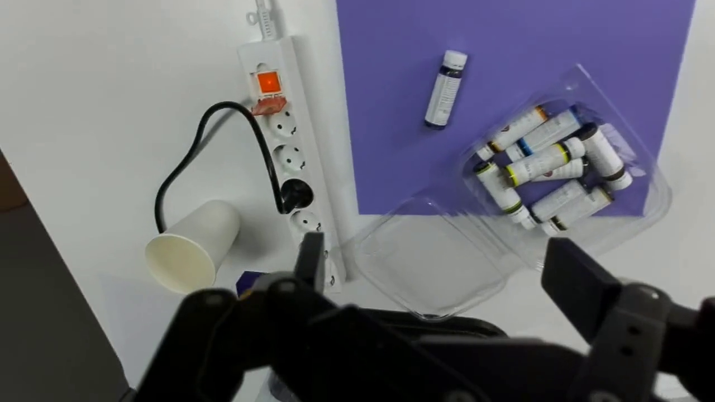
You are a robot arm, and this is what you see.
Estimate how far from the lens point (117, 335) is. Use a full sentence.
Point (117, 335) appears at a camera distance of 0.733 meters.
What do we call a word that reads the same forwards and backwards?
A word like that is called a palindrome.
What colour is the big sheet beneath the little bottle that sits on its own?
The sheet is purple.
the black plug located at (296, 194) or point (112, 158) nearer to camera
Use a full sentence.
In the depth comparison of the black plug located at (296, 194) and point (112, 158), the closer one is the black plug located at (296, 194).
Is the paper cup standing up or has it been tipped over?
The cup is lying on its side.
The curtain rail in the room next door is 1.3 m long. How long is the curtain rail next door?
1.3 m
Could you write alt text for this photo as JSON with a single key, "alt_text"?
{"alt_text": "A power strip on a white table beside a clear plastic container holding small labelled bottles, with dark gripper parts in the foreground."}
